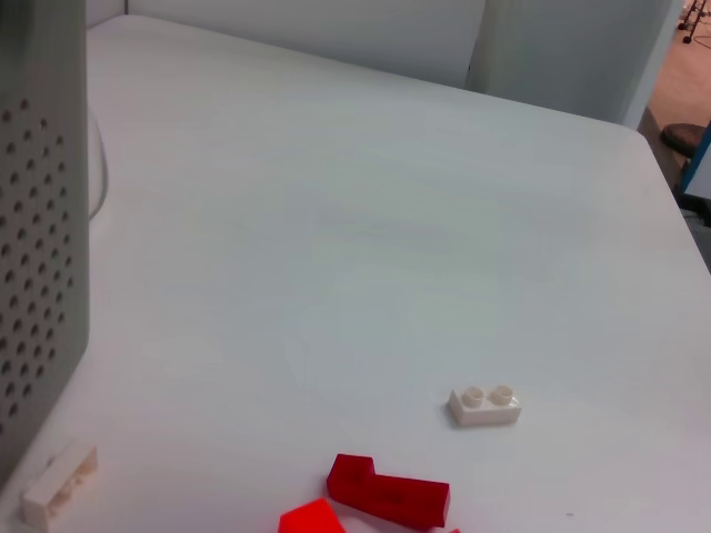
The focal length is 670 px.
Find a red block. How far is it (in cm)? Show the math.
Location: (416, 504)
Endpoints: (330, 472), (446, 511)
Size in pixels = √((446 − 330)² + (511 − 472)²) = 122 px
Physical size ≈ 4.9 cm
Depth = focal length × physical size / size in pixels = 670 × 4.9 / 122 = 26.9 cm
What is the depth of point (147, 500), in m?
0.266
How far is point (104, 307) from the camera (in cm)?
35.6
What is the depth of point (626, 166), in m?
0.644
